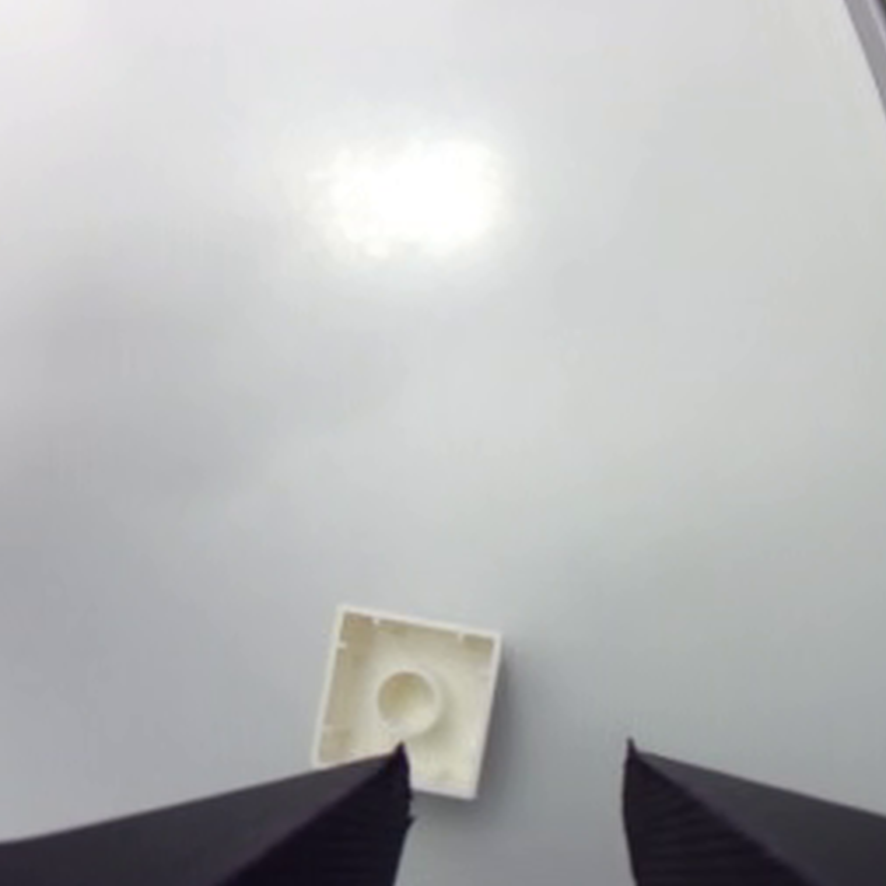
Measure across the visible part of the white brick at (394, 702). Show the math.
True size ≈ 3.5 cm
Edge pixels: (325, 690), (490, 720)
Apparent size = √((490 − 325)² + (720 − 690)²) = 168 px
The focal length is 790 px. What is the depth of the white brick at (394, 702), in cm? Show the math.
Distance from the camera = focal length × true size ÷ apparent size = 790 × 3.5 ÷ 168 = 16.5 cm
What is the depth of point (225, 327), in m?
0.18
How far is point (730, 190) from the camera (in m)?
0.18
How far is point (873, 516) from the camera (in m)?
0.17
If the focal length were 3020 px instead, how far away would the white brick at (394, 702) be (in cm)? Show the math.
Distance from the camera = focal length × true size ÷ apparent size = 3020 × 3.5 ÷ 168 = 62.9 cm
